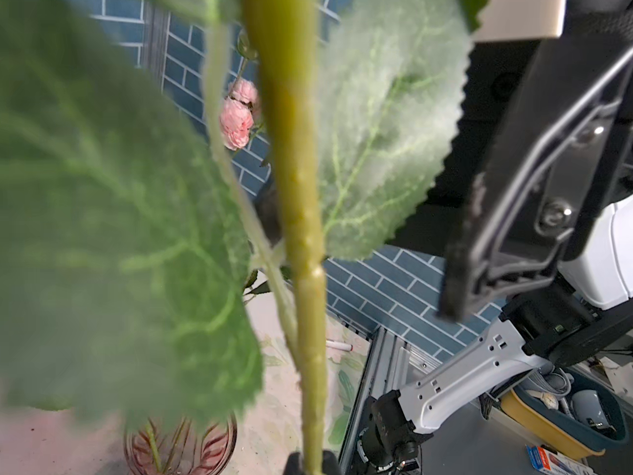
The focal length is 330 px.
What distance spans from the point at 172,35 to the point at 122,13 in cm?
9.7

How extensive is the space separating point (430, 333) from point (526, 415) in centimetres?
27.5

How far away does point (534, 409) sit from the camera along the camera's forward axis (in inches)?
28.95

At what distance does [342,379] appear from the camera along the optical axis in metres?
0.67

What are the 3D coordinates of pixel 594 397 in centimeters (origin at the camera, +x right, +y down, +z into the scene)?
(65.6, 35.3, 75.4)

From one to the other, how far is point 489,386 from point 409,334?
1.366ft

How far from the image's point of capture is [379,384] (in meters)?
0.70

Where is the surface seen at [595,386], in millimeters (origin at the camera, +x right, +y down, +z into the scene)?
(693, 347, 799)

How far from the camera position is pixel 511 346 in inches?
15.59

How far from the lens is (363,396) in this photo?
0.66 meters

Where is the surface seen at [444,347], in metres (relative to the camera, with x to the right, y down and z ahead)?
(0.319, 0.260, 0.806)

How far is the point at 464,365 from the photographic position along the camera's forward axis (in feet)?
1.42

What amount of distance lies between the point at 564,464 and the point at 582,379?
200 millimetres

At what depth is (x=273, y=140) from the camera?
53 millimetres

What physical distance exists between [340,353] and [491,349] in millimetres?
367

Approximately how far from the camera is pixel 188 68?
0.76 m

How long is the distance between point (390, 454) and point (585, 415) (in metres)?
0.58

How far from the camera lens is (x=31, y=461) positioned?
14.92 inches
